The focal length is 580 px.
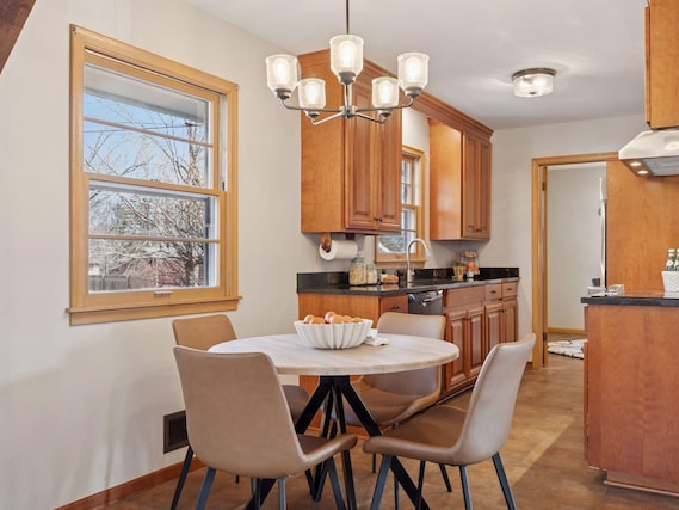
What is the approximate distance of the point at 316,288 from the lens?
3.93 metres

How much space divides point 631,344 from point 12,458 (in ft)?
8.96

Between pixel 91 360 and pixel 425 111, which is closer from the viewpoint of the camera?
pixel 91 360

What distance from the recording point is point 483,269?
244 inches

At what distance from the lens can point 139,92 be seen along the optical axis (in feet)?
9.53

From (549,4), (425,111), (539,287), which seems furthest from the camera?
(539,287)

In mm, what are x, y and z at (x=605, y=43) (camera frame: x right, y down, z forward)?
(1663, -1320, 3590)

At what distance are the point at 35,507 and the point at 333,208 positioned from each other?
88.9 inches

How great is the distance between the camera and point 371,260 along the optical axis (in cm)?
475

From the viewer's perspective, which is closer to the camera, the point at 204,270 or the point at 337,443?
the point at 337,443

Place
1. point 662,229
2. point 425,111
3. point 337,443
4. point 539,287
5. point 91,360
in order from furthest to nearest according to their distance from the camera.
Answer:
point 539,287
point 425,111
point 662,229
point 91,360
point 337,443

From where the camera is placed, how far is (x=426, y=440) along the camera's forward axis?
207 cm

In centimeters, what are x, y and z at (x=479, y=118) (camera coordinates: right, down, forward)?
(135, -131, 557)

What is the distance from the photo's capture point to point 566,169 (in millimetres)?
8315

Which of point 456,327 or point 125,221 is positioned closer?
point 125,221

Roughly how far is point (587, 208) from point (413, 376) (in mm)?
6484

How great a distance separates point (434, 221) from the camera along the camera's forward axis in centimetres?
566

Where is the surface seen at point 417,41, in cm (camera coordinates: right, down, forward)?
(47, -131, 354)

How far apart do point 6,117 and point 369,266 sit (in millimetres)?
2632

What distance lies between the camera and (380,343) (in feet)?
7.86

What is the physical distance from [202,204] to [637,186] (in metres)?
2.89

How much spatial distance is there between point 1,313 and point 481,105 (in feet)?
13.4

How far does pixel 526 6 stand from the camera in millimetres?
3086
